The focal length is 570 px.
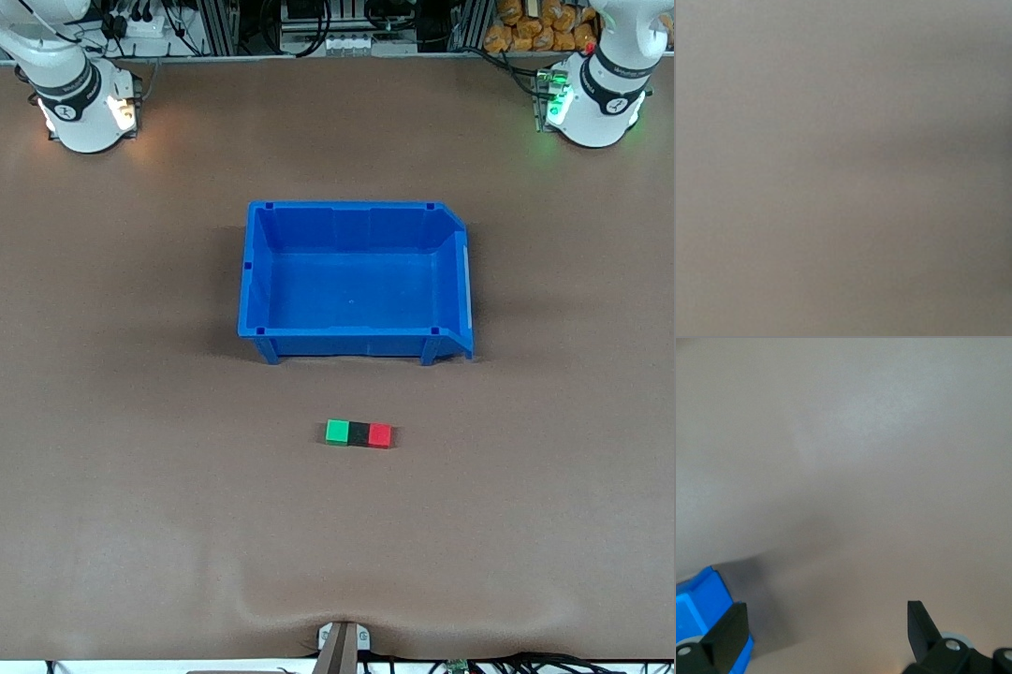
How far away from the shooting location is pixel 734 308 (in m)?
0.649

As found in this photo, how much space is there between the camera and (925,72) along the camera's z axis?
1.913ft

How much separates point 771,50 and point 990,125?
237 millimetres

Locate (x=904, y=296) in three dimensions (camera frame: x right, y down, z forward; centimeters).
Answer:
(6.7, 14.7, 65.6)

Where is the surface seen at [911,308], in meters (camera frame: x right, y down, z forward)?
(0.076, 0.161, 0.661)

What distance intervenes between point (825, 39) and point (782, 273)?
0.263m

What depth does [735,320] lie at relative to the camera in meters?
0.653

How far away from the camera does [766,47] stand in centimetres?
56.6

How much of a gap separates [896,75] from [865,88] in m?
0.033

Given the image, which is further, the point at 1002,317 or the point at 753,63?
the point at 1002,317

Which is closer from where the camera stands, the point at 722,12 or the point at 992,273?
the point at 722,12

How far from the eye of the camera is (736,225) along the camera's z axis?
0.619 m

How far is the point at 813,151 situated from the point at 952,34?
18.2 centimetres

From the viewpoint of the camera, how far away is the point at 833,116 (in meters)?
0.590

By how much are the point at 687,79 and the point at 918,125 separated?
243mm

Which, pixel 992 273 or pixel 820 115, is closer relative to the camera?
pixel 820 115

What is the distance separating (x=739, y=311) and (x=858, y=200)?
0.630 feet

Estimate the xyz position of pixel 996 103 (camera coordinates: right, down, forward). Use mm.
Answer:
(153, -65, 596)

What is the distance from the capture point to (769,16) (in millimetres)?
557

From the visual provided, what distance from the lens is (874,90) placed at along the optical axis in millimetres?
585

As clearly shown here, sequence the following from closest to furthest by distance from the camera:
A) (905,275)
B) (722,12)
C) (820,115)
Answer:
(722,12) → (820,115) → (905,275)

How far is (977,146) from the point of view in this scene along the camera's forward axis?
23.95 inches

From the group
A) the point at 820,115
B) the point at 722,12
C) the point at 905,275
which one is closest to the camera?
the point at 722,12
